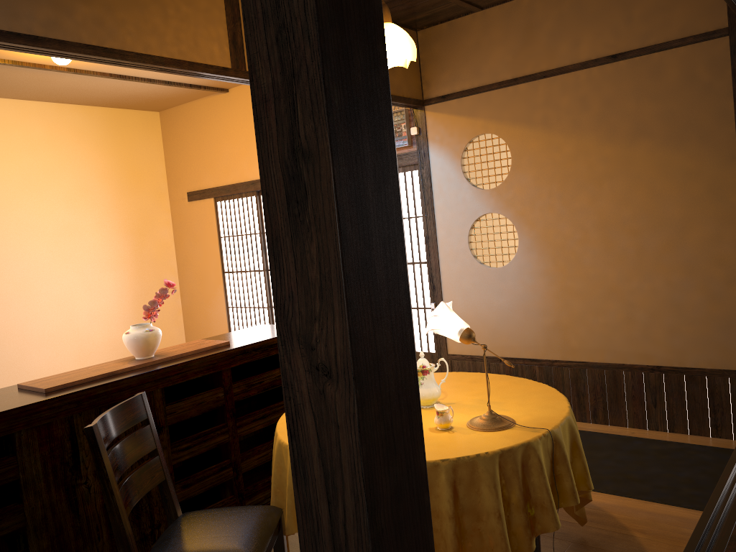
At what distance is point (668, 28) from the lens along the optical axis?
3937 millimetres

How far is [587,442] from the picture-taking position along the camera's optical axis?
4.13 meters

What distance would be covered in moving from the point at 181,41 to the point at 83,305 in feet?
13.2

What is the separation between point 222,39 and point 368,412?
10.8 ft

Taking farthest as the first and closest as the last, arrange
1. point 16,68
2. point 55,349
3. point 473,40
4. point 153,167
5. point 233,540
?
1. point 153,167
2. point 55,349
3. point 16,68
4. point 473,40
5. point 233,540

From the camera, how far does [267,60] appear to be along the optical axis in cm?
66

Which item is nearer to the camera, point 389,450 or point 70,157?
point 389,450

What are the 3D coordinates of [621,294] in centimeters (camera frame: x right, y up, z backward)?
(170, -25, -428)

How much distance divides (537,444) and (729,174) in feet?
7.94

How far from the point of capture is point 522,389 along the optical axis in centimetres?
304

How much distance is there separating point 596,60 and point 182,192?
4676mm

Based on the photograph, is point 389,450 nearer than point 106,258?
Yes

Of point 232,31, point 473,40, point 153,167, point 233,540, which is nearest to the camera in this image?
point 233,540

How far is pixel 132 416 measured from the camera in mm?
2504

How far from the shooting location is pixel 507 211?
473cm

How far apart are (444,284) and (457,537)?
3026 millimetres

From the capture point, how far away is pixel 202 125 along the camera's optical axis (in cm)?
681

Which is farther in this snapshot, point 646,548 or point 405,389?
point 646,548

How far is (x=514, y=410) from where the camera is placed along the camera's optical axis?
273 cm

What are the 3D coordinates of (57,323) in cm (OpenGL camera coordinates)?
(-305, -64, -625)

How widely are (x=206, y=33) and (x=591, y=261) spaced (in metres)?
2.87

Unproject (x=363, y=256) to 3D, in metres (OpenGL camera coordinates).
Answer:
(0.00, 0.00, -0.65)

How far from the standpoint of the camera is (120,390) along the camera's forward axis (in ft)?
9.31
